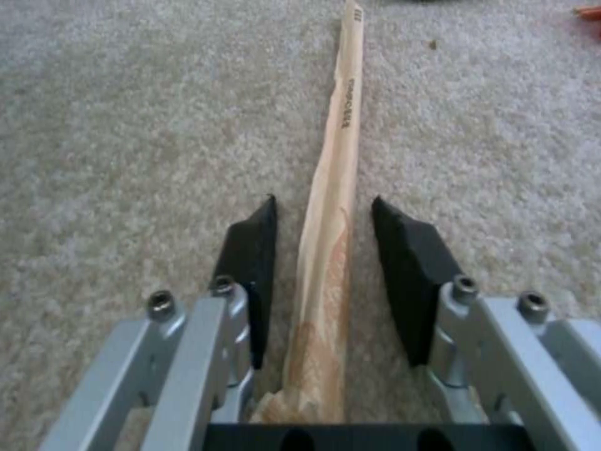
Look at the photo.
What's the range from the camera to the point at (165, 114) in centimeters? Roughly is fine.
18

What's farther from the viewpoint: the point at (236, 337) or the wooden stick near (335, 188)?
wooden stick near (335, 188)

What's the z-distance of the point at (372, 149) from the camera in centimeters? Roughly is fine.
16

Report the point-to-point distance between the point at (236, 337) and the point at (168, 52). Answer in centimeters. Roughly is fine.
20

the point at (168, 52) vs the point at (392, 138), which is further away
point at (168, 52)

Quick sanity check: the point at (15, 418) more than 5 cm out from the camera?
yes

